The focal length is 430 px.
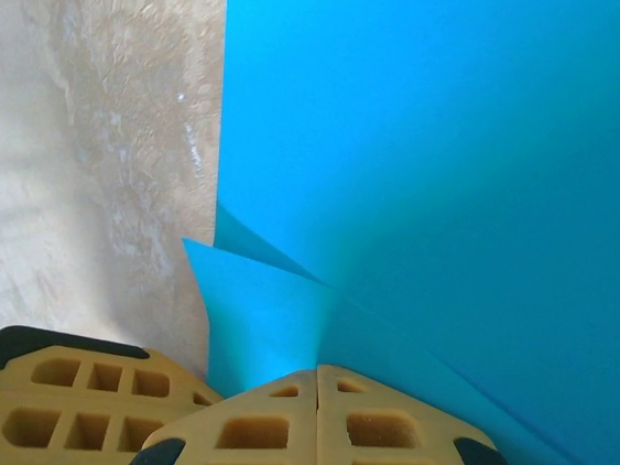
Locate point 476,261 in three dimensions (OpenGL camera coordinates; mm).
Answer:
(24, -4, -61)

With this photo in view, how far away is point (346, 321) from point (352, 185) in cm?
2.7

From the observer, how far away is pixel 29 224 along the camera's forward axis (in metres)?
0.223

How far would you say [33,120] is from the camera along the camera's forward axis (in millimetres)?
172

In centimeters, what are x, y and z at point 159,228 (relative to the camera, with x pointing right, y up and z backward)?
(-4.3, 0.1, -12.6)

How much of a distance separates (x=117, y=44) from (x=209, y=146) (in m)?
0.042

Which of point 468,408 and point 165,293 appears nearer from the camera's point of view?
point 468,408

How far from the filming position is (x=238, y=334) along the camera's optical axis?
0.112 meters

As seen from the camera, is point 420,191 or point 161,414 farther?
point 161,414

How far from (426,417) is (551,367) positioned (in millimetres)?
21

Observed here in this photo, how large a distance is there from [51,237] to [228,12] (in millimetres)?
169

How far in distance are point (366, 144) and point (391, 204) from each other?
10 millimetres

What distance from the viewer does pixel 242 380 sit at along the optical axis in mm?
118

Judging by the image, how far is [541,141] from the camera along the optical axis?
51 mm

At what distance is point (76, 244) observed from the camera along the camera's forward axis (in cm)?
18.2

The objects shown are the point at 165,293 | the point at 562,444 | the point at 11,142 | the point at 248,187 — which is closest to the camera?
the point at 562,444

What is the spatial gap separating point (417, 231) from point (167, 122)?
0.070 meters

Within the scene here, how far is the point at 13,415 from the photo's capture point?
9.8 cm

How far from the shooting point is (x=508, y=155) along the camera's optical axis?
54mm

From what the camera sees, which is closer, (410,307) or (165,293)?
(410,307)

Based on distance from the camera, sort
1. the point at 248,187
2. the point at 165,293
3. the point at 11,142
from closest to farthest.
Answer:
the point at 248,187
the point at 165,293
the point at 11,142

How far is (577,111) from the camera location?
47 millimetres

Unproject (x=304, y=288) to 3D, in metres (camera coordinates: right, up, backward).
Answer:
(-0.001, -0.011, -0.089)
